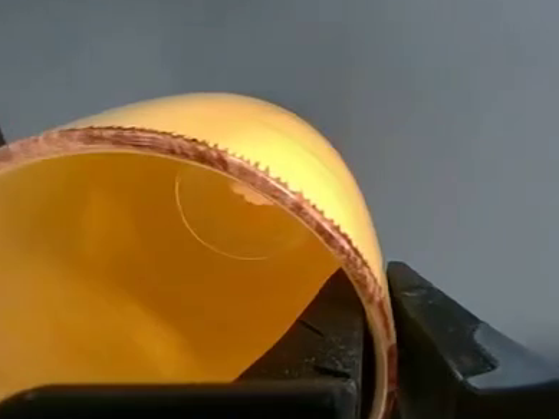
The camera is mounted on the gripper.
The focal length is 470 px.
In this image, the depth of the spot at pixel (375, 313) is roughly 7.6 centimetres.
From where the picture was taken, the spot at pixel (107, 76) is about 21.7 centimetres away.
From the spot at pixel (375, 313) to the spot at pixel (364, 174) it is 11.6 centimetres.
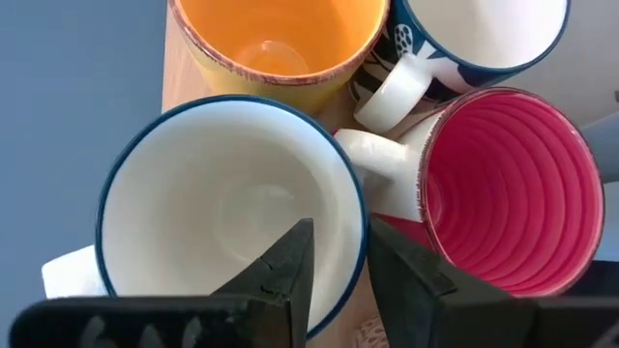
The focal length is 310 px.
In this image, the depth of the spot at pixel (92, 117) is roughly 24.4 centimetres.
From where the picture was taken, the spot at pixel (149, 181) is about 11.1 centimetres away.
From the spot at pixel (131, 60) to the spot at pixel (2, 228) it is 15.5 centimetres.
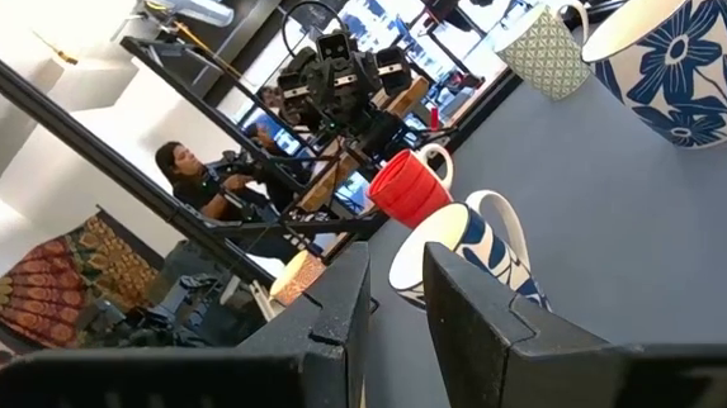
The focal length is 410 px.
In this image, the depth of the spot at pixel (588, 128) is roughly 45.2 centimetres.
From where the picture was taken, the spot at pixel (221, 122) is about 177.4 centimetres away.
From the spot at pixel (588, 128) to the spot at pixel (161, 98) it is 369.5 centimetres.
